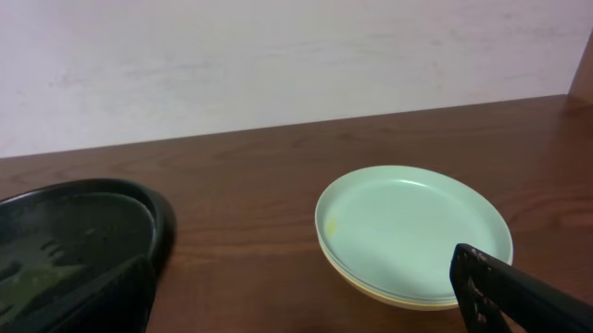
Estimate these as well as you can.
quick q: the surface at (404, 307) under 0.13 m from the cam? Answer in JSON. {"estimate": false}
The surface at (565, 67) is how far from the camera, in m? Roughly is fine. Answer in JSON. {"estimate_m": 0.58}
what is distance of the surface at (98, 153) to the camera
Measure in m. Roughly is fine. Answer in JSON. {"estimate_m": 0.61}
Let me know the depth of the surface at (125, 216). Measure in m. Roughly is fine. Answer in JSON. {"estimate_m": 0.40}
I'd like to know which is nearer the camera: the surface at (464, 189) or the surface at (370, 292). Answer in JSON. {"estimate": "surface at (370, 292)"}
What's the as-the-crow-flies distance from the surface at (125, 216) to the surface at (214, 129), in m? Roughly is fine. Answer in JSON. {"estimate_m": 0.26}
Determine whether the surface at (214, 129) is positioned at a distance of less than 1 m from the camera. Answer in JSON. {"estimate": true}
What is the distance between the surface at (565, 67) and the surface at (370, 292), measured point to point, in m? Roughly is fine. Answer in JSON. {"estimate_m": 0.64}
